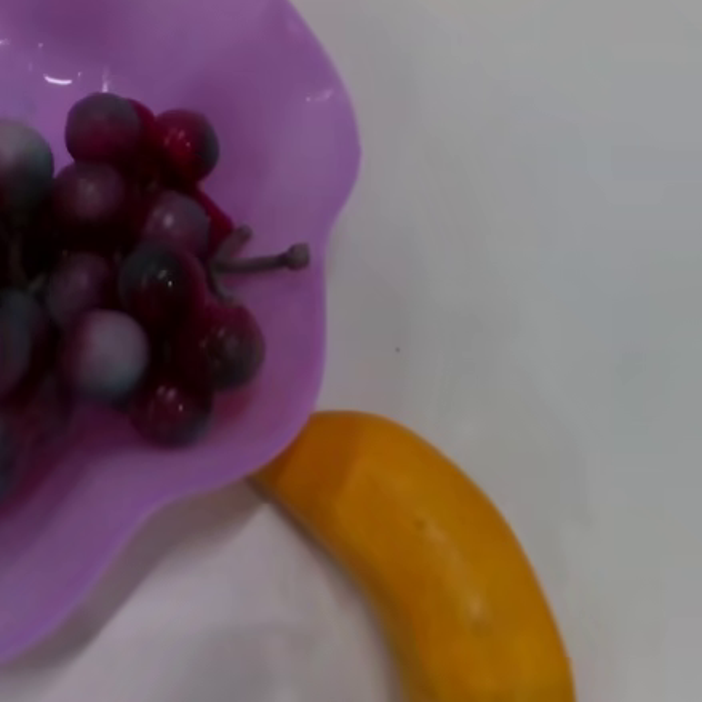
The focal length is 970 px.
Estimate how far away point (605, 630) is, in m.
0.250
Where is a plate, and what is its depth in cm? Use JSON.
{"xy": [272, 69], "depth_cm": 24.3}
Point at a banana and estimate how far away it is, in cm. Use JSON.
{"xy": [432, 566], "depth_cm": 21.7}
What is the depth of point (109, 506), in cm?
20.0
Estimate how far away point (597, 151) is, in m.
0.300
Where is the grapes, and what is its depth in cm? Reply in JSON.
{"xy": [0, 311], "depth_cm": 18.7}
